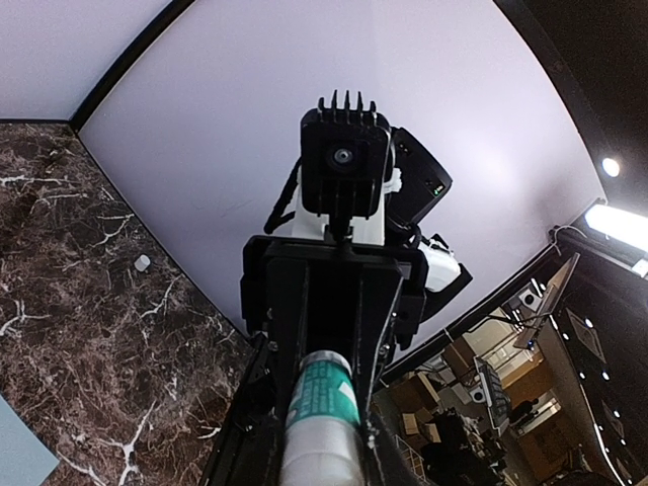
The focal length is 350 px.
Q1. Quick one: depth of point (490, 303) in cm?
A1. 76.1 cm

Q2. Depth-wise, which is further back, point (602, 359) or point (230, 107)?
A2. Point (602, 359)

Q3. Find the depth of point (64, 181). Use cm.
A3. 54.8 cm

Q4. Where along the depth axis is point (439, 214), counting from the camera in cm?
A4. 72.7 cm

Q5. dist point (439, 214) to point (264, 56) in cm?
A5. 51.3 cm

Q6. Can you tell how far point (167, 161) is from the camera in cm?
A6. 74.1 cm

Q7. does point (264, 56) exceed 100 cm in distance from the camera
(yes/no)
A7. No

